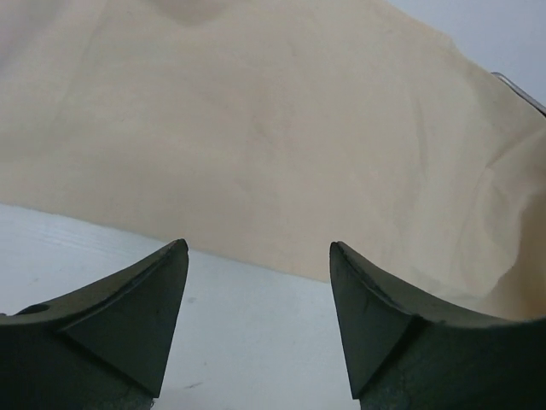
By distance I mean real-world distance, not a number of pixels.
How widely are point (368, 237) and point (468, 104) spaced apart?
0.694ft

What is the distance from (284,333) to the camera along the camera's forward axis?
401mm

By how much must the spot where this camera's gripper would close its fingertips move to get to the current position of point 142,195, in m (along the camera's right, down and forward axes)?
(-0.115, -0.030, 0.163)

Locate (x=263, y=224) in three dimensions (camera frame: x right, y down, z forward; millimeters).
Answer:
(-9, 16, 359)

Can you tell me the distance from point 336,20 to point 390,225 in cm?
24.2

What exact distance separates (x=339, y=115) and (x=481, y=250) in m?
0.311

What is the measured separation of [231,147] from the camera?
0.331 meters

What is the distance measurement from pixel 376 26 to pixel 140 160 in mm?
281

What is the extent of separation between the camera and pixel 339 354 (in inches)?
17.23

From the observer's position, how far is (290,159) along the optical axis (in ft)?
1.163

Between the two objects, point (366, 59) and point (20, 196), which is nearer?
point (20, 196)

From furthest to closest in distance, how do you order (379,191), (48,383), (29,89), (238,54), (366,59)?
(379,191)
(366,59)
(238,54)
(29,89)
(48,383)

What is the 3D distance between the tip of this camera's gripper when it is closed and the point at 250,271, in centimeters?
22.5

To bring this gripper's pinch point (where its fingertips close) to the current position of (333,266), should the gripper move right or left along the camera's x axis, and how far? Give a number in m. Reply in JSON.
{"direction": "right", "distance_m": 0.032}

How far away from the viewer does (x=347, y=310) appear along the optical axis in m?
0.116

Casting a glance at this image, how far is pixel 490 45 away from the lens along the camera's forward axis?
1.349ft

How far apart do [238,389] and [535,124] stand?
535mm

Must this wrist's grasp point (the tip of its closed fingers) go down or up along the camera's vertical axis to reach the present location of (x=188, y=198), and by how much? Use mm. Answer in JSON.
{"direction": "up", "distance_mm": 27}

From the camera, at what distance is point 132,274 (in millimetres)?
101

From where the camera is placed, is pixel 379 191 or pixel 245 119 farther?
pixel 379 191

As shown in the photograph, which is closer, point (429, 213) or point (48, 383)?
point (48, 383)

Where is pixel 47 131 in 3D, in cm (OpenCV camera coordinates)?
(-18.6, -6.5, 27.6)

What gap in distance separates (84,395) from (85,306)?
0.018 metres

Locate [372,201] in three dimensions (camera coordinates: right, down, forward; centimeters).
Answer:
(12.1, -0.9, 40.2)

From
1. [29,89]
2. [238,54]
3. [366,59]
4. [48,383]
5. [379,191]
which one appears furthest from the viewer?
[379,191]

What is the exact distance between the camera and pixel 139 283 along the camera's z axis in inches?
3.74

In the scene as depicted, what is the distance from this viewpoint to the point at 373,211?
15.95 inches
